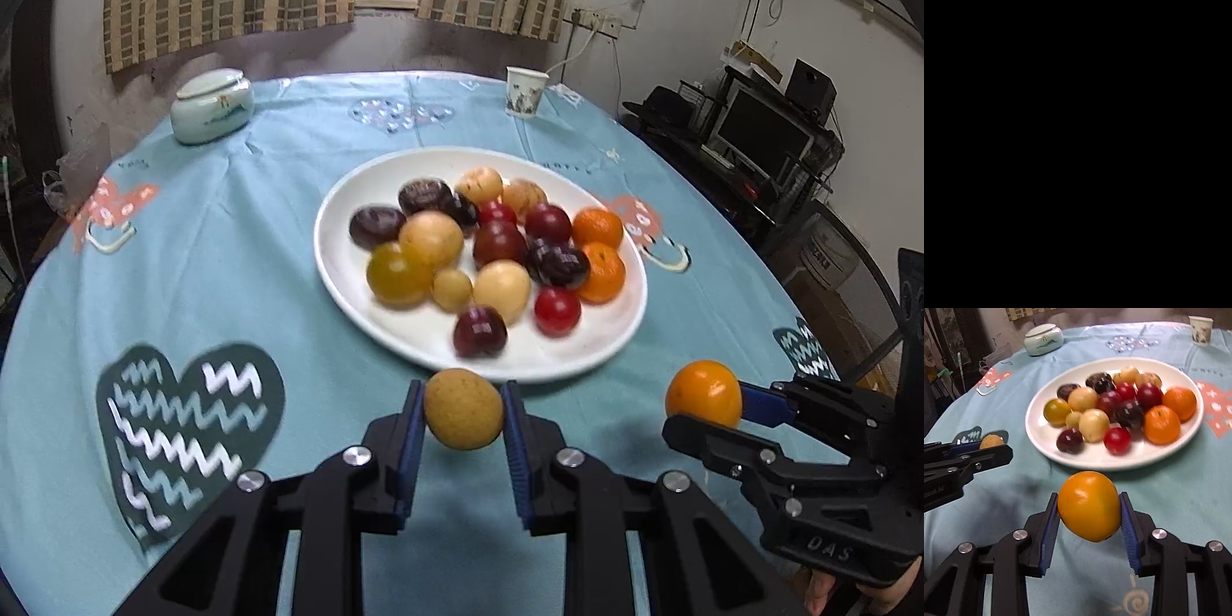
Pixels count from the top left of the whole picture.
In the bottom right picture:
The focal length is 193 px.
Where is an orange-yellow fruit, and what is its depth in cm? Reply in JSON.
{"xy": [1089, 506], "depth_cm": 9.9}
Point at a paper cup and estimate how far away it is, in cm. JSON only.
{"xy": [1200, 330], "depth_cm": 38.4}
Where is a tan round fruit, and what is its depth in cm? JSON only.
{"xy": [991, 441], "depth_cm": 16.2}
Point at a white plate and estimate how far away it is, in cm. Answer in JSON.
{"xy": [1037, 429], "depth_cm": 26.0}
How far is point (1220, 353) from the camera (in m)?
0.365
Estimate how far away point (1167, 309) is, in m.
0.841
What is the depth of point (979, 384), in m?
0.455
